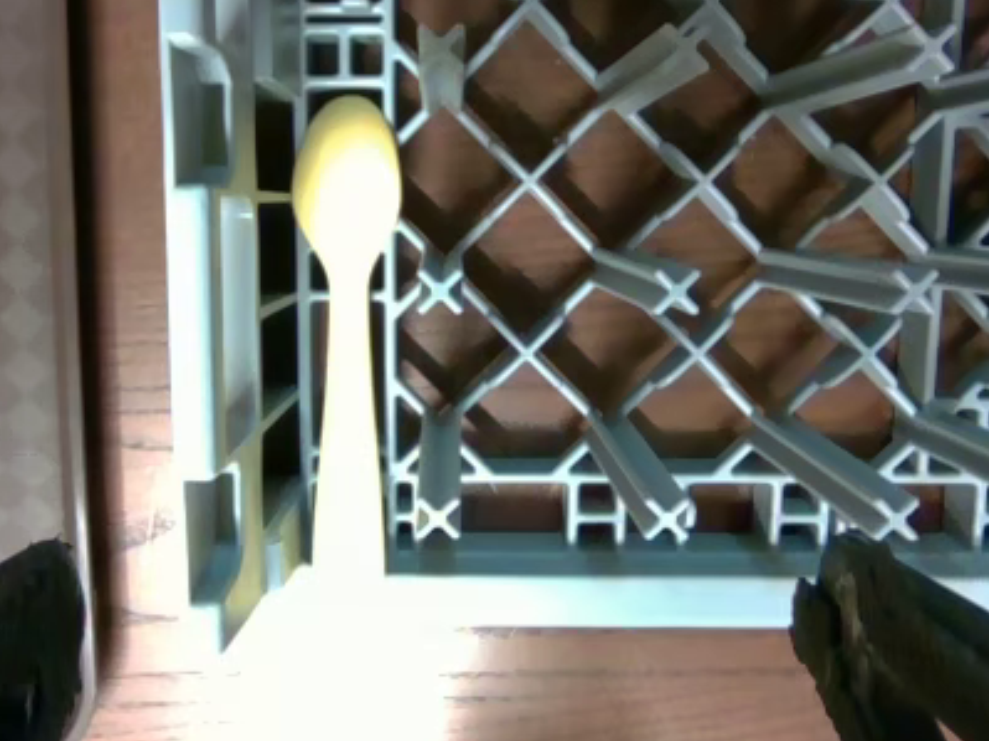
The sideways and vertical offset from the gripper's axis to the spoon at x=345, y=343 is 2.8 centimetres to the left and 4.2 centimetres down.
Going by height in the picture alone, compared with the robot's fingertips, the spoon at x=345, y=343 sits higher.
